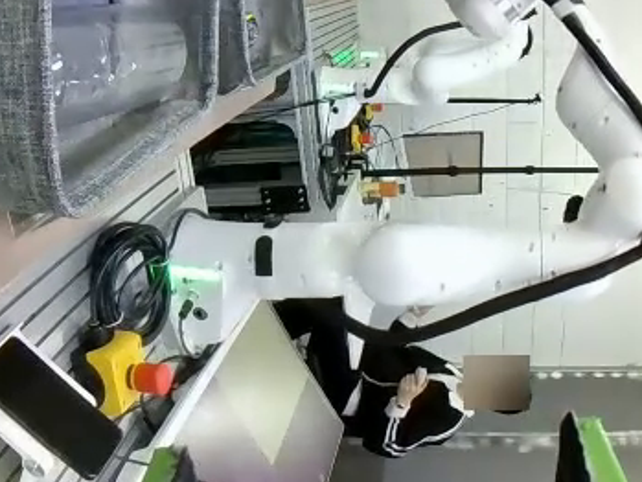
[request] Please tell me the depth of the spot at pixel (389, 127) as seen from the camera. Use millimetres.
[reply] 2918 millimetres
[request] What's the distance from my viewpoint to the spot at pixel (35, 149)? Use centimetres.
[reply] 32.0 centimetres
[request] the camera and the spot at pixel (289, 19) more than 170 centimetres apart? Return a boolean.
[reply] false
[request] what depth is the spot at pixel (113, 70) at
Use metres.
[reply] 0.447 metres
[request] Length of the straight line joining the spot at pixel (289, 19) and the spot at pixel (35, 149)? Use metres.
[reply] 0.617 metres
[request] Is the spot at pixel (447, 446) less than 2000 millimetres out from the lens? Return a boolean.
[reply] false
